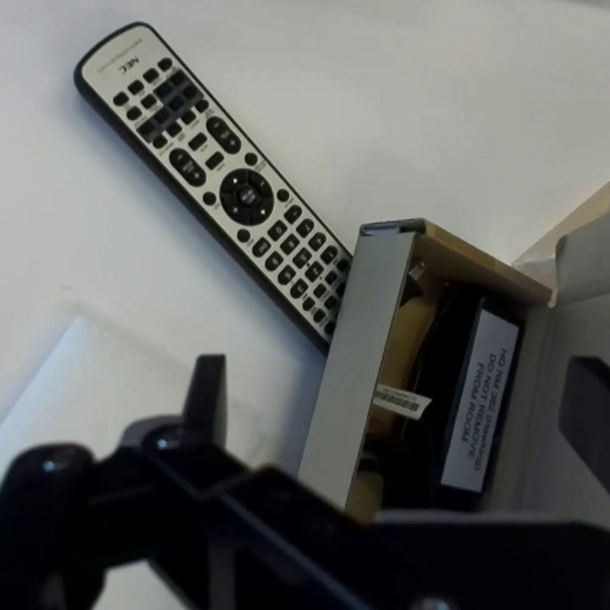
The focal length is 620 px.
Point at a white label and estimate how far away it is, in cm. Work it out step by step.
Pixel: (495, 333)
Endpoints: (460, 488), (500, 318)
Size in the image = sqrt((500 - 460)**2 + (488 - 318)**2) = 175 px
True size ~ 10.0 cm
Depth = focal length * true size / size in the image = 620 * 10.0 / 175 = 35.4 cm
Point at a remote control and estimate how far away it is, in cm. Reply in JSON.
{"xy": [137, 83], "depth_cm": 30.6}
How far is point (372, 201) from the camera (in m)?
0.373
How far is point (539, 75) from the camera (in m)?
0.426
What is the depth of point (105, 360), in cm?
31.1
